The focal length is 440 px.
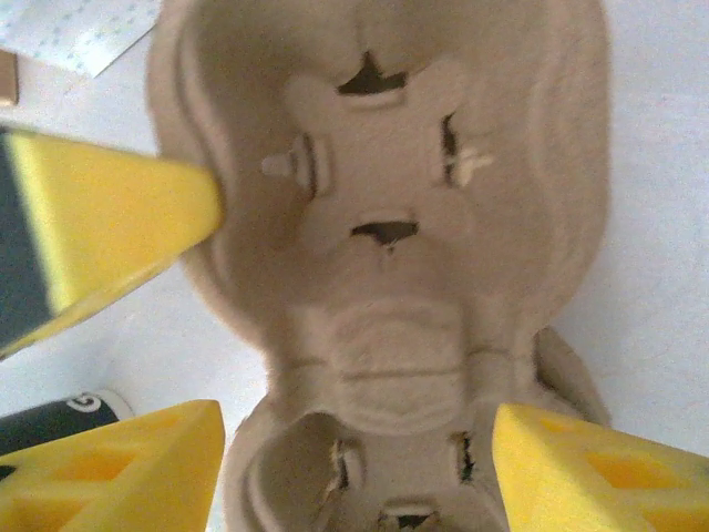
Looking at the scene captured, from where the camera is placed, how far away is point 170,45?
9.9cm

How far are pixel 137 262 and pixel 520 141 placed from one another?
0.330ft

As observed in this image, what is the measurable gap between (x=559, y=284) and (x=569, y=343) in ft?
0.269

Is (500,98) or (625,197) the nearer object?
(500,98)

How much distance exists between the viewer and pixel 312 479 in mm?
154

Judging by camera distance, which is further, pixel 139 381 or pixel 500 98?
pixel 139 381

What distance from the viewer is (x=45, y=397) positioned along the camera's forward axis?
0.355 meters

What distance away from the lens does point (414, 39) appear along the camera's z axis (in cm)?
13.0

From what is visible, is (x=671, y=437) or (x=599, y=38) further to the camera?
(x=671, y=437)

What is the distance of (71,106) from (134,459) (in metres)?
0.310

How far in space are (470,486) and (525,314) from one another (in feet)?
0.288

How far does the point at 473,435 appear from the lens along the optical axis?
166mm

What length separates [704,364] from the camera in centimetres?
16.4

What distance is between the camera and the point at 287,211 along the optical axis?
0.136 metres

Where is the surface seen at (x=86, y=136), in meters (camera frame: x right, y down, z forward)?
(-0.180, -0.088, 0.292)

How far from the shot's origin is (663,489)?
2.37 inches

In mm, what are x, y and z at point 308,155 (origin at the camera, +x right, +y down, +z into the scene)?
(-15, -38, 148)
